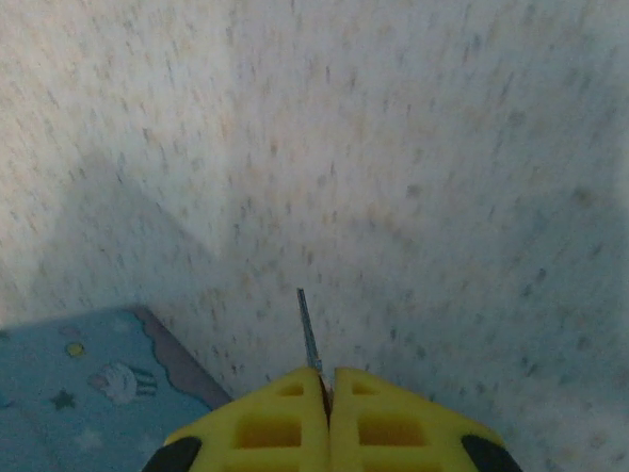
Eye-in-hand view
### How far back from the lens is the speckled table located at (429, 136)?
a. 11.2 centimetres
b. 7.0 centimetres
a

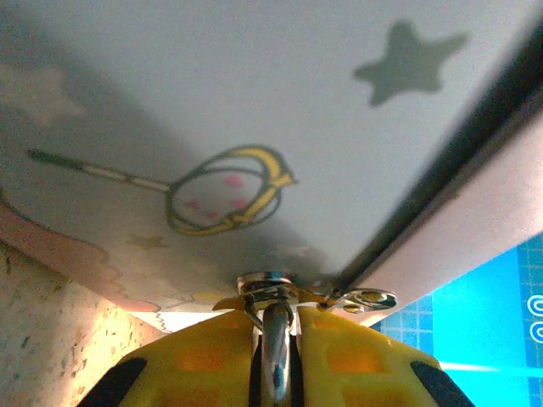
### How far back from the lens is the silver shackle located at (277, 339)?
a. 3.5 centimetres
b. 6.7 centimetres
b

